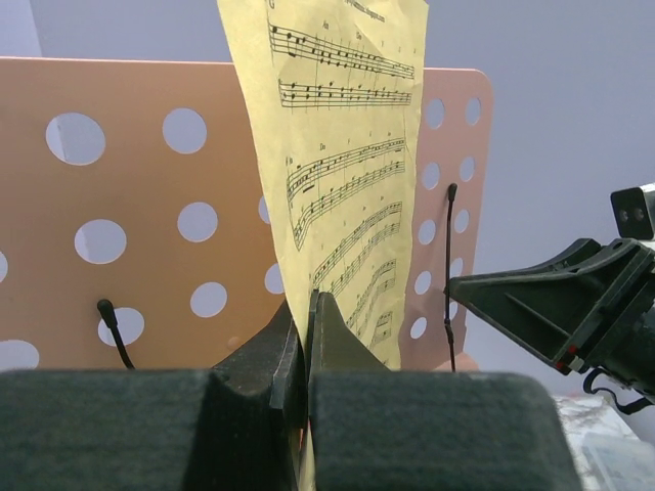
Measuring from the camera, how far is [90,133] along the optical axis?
0.155 metres

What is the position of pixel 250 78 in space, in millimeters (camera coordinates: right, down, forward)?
(-19, -41, 96)

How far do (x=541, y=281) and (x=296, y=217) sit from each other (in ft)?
0.706

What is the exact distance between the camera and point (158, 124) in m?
0.169

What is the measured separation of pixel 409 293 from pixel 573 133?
557 mm

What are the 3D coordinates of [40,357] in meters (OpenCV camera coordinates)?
(-0.123, 0.045, 0.168)

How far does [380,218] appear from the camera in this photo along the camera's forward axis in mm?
204

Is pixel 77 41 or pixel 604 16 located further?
pixel 604 16

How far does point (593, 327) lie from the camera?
0.259m

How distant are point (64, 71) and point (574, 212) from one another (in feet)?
2.693

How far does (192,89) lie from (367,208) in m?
0.093

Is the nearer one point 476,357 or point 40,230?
point 40,230

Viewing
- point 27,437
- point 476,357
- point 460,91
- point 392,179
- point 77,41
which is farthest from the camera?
point 476,357

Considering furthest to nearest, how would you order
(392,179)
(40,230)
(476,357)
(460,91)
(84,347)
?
(476,357) → (460,91) → (392,179) → (84,347) → (40,230)

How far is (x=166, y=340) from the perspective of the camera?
0.201 metres

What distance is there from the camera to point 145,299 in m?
0.188

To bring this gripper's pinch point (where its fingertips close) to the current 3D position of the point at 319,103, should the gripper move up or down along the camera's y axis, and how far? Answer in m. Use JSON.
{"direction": "up", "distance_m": 0.067}

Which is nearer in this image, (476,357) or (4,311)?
(4,311)

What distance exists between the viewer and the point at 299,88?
0.385ft

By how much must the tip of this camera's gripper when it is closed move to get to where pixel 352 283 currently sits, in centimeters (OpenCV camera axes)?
(1.6, -0.4, 3.1)

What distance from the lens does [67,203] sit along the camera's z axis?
0.157 meters

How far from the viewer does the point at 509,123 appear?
2.178ft

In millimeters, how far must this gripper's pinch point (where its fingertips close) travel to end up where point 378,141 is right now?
81

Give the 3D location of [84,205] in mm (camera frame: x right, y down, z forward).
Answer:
(-100, -18, 161)

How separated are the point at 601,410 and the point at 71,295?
3.786 ft

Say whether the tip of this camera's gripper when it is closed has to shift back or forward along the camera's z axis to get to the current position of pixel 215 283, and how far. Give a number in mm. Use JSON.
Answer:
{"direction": "forward", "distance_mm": 59}

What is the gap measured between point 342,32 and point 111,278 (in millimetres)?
139
